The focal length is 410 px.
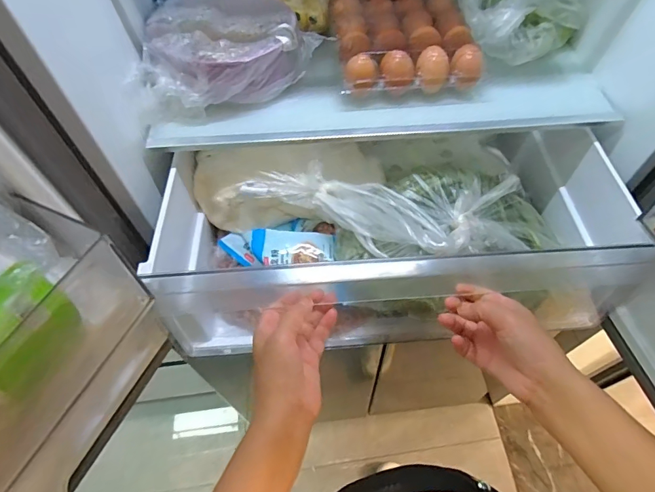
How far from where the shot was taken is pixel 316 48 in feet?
1.740

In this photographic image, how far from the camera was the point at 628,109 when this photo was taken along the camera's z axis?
491 millimetres

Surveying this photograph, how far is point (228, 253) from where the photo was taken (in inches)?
22.75

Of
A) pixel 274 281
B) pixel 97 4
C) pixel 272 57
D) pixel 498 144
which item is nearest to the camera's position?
pixel 97 4

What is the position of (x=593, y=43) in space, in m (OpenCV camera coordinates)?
(0.369, -0.280, 0.531)

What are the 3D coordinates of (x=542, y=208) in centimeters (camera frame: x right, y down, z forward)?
(34.3, -5.9, 62.3)

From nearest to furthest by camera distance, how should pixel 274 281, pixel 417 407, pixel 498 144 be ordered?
pixel 274 281, pixel 498 144, pixel 417 407

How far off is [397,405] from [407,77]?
1142 mm

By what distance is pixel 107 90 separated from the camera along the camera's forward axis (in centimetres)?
41.4

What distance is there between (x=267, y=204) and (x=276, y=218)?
2.9 centimetres

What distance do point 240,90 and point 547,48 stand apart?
1.400ft

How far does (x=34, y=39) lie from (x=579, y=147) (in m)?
0.616

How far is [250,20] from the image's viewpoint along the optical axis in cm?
49.8

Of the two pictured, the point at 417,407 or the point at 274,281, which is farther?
the point at 417,407

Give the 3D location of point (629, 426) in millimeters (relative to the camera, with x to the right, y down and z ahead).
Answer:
(241, 144, 313)

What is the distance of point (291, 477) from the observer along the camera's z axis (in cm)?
33.4

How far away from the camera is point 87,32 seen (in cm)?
38.6

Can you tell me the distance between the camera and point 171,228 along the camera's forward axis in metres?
0.491

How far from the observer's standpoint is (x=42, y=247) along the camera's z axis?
0.251 meters

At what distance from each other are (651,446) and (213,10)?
61.7cm

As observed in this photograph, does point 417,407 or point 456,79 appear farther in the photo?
point 417,407

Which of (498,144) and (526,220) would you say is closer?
(526,220)

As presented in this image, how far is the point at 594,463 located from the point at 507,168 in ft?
1.510
